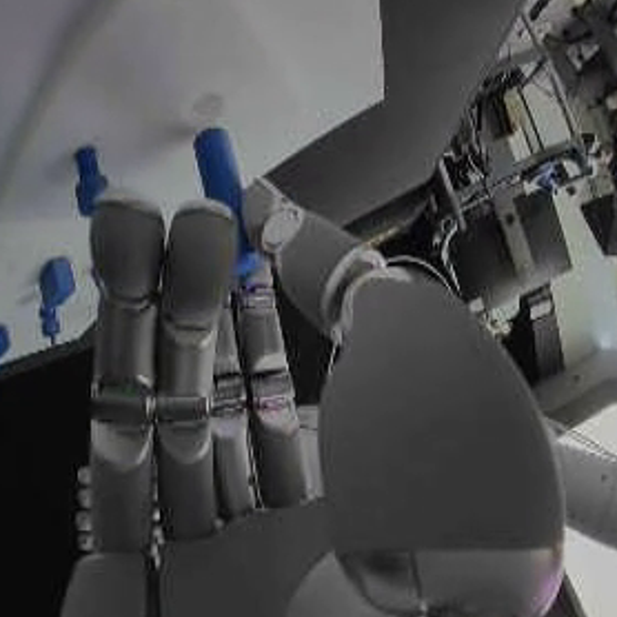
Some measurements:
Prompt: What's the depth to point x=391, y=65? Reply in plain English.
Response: Somewhere near 15.7 centimetres.

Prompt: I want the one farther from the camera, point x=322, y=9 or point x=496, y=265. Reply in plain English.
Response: Point x=496, y=265, it's more distant.

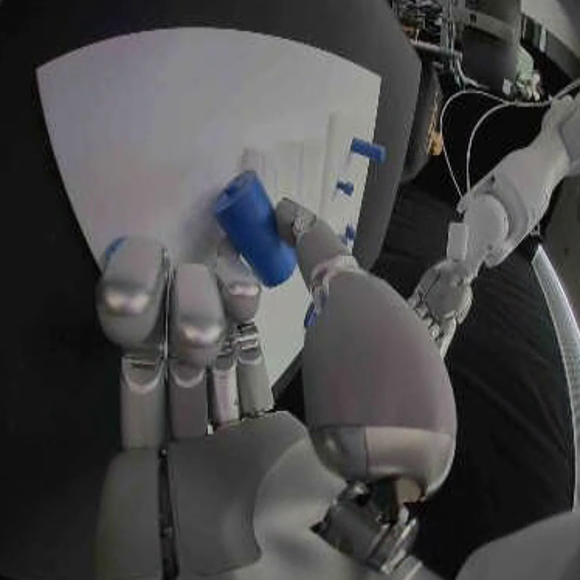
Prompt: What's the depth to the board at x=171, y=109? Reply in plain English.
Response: Somewhere near 8.2 centimetres.

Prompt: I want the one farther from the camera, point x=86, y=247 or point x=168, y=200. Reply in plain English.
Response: Point x=168, y=200, it's more distant.

